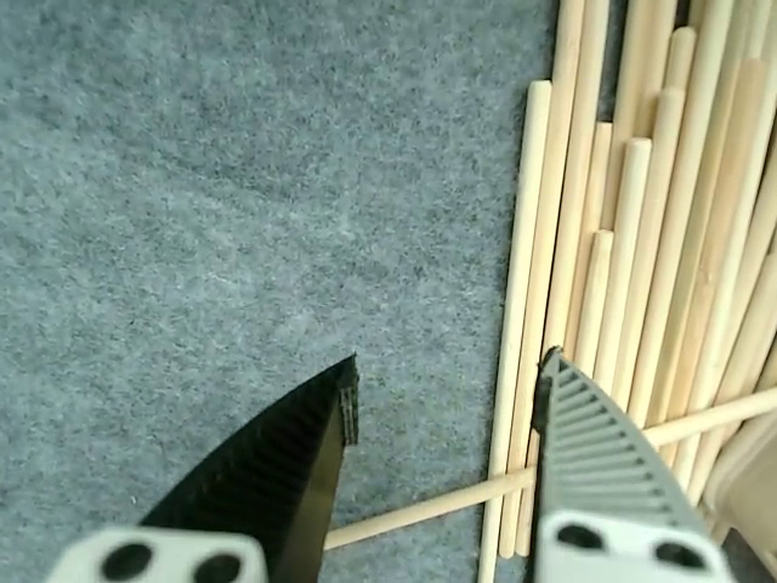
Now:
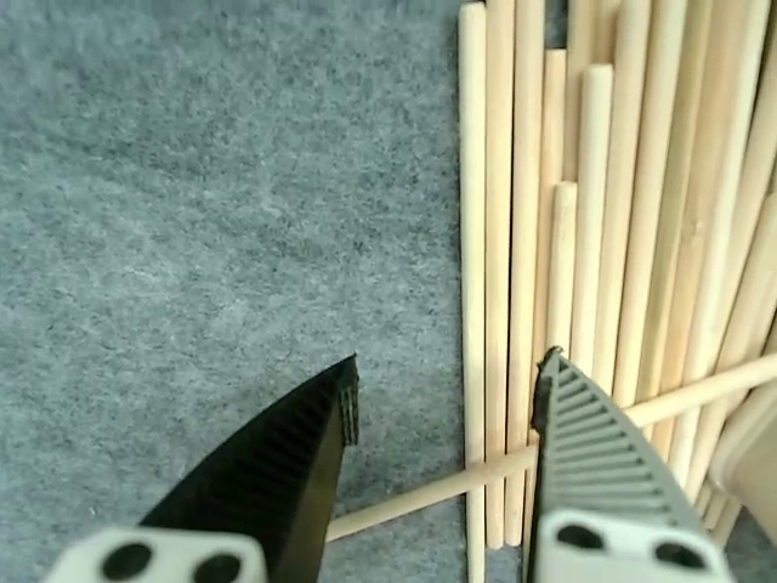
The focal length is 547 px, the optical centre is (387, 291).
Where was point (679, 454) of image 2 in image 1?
[680, 473]
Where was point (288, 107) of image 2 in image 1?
[376, 148]
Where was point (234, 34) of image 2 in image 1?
[339, 85]
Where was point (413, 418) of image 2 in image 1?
[445, 429]
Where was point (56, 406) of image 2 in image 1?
[120, 396]
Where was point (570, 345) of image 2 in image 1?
[593, 370]
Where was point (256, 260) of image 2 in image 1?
[326, 276]
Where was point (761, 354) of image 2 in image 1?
[754, 391]
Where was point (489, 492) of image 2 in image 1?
[507, 503]
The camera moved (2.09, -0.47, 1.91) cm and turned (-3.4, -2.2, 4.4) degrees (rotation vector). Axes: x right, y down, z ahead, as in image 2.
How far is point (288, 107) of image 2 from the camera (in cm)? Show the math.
Match in image 1: (376, 148)
Lens distortion: small
With the camera's turn undone = (376, 148) rotated by (3.4, 2.2, -4.4) degrees = (385, 113)
Shift in x = 385 − 288 = 97 px
Pixels from centre = 385 − 387 = -2 px
Depth = (focal length × move right − pixels from centre × move ahead) / shift = (547 × 2.09 − (-2) × 1.91) / 97 = (1143.23 − (-3.82)) / 97 = 1147.05 / 97 = 11.8 cm
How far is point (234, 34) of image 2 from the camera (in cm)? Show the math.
Match in image 1: (339, 85)
Lens distortion: small
With the camera's turn undone = (339, 85) rotated by (3.4, 2.2, -4.4) degrees = (342, 51)
Shift in x = 342 − 234 = 108 px
Pixels from centre = 342 − 387 = -45 px
Depth = (focal length × move right − pixels from centre × move ahead) / shift = (547 × 2.09 − (-45) × 1.91) / 108 = (1143.23 − (-85.95)) / 108 = 1229.18 / 108 = 11.4 cm
